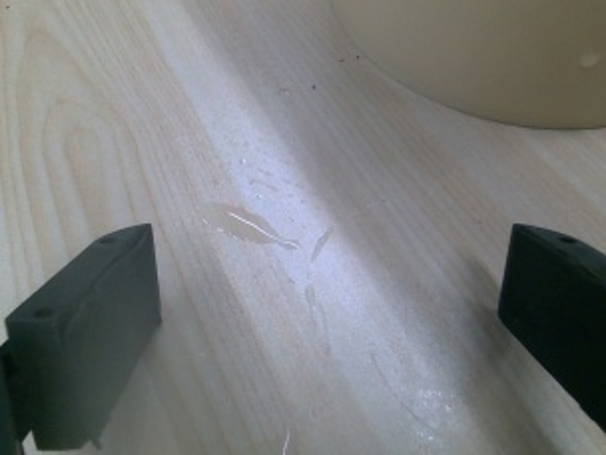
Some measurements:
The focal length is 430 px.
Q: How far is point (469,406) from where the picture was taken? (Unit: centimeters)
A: 9 centimeters
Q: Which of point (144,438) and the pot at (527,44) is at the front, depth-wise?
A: point (144,438)
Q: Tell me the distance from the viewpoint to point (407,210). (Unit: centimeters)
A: 12 centimeters
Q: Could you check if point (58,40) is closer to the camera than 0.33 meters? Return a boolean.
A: true
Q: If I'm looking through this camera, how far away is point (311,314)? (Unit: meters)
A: 0.10 meters
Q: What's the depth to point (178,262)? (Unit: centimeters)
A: 11 centimeters
